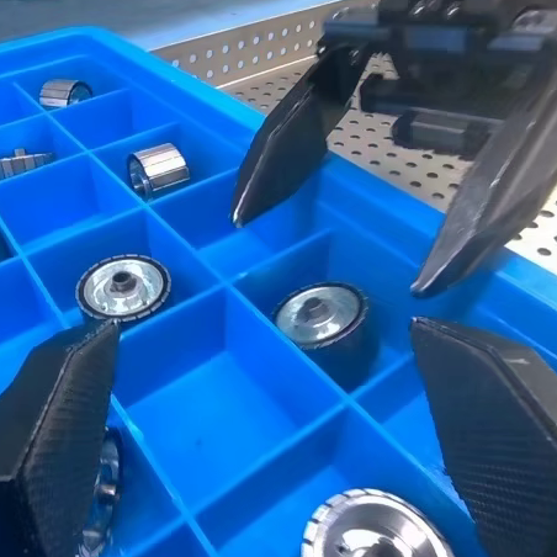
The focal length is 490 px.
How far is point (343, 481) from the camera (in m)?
0.152
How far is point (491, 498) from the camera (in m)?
0.075
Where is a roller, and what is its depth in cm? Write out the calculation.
Pixel: (319, 318)
Endpoints: (298, 291), (372, 360)
Size in the image = sqrt((372 - 298)^2 + (360 - 291)^2) = 101 px
Actual size: about 3.7 cm
Depth = focal length * actual size / size in the image = 490 * 3.7 / 101 = 18.0 cm
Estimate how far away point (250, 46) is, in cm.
42.0
